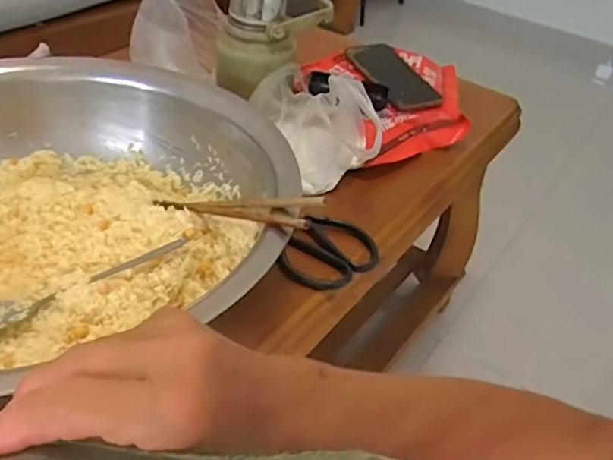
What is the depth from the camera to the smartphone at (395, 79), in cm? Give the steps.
Opposite edges: (359, 44), (425, 109)
True span across the line of sight ~ 13.0 cm
Span in the image = sqrt((425 - 359)**2 + (109 - 44)**2) = 93 px
Focal length ~ 580 px
Distance from the camera = focal length * true span / span in the image = 580 * 13.0 / 93 = 81.1 cm
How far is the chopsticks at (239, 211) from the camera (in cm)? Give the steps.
Opposite edges: (153, 204), (324, 204)
True span across the line of sight ~ 14.2 cm
Span in the image = 324 - 153 = 171 px
Distance from the camera = focal length * true span / span in the image = 580 * 14.2 / 171 = 48.2 cm
